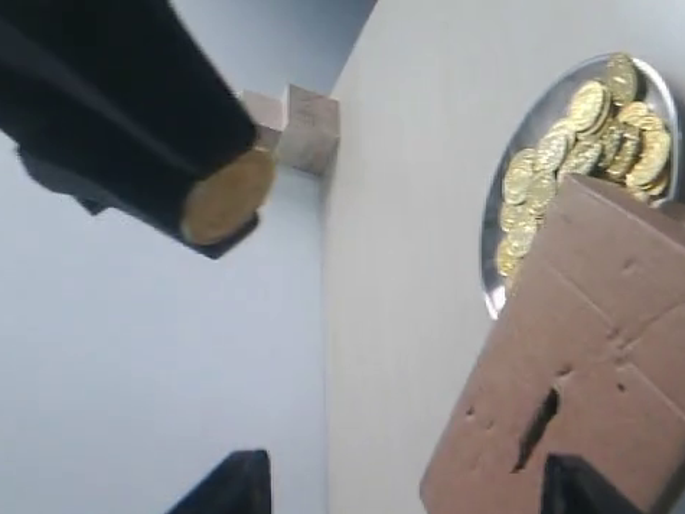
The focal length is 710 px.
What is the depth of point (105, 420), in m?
0.717
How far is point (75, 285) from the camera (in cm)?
77.6
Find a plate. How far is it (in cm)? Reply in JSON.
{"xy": [550, 107], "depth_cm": 52.6}
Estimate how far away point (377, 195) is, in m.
0.844
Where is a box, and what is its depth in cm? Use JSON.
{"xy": [643, 354], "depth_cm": 26.3}
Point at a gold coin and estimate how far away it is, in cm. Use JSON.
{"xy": [620, 71], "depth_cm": 45.4}
